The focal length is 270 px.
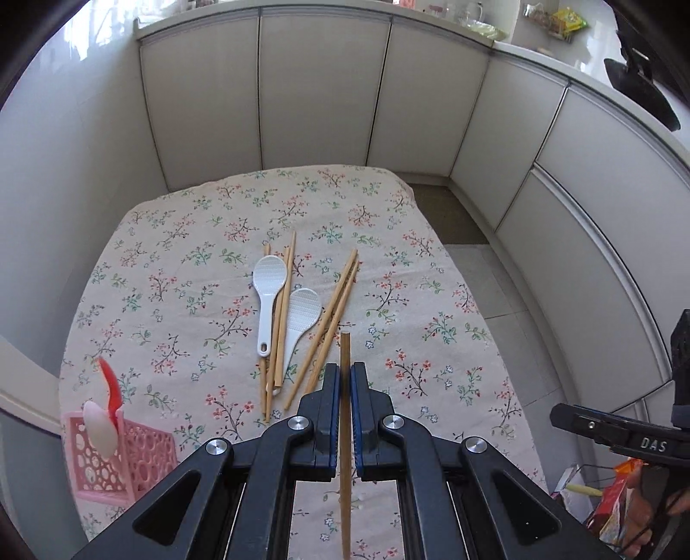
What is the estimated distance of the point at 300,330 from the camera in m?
0.305

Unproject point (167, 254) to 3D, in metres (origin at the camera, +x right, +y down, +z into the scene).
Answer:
(-0.280, -0.075, 0.345)

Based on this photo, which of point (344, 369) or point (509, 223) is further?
point (509, 223)

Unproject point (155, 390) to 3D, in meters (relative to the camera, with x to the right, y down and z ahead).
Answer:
(-0.219, 0.100, 0.235)

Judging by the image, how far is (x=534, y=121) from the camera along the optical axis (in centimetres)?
52.1

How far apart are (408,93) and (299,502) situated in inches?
43.02

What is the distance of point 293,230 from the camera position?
1.301 ft

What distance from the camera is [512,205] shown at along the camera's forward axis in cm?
73.9

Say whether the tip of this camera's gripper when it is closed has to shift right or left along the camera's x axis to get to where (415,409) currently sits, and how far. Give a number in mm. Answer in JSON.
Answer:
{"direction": "right", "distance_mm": 75}

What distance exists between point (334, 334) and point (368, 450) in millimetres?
237

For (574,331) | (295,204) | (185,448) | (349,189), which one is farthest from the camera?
(574,331)

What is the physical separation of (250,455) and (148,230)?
0.477 m

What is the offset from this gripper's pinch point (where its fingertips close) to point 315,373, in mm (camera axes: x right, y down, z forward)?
(-33, 40, 142)

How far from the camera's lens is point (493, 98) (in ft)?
2.112

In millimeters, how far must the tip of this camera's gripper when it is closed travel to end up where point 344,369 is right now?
7

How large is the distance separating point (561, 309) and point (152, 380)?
0.943m

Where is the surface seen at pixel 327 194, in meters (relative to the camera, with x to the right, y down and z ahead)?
(-0.034, -0.194, 0.451)

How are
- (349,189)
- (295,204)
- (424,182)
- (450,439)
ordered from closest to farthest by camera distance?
(450,439)
(295,204)
(349,189)
(424,182)

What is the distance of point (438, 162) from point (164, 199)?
103.4cm

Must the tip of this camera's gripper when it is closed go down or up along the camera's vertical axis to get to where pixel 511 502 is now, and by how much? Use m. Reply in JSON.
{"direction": "down", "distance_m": 0.019}

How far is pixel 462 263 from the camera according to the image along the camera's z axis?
2.834 ft

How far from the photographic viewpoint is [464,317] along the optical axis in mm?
338

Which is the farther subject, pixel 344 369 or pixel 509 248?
pixel 509 248

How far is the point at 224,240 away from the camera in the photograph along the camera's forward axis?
36.8 cm

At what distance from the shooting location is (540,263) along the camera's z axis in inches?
26.34

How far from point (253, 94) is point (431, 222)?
801 millimetres
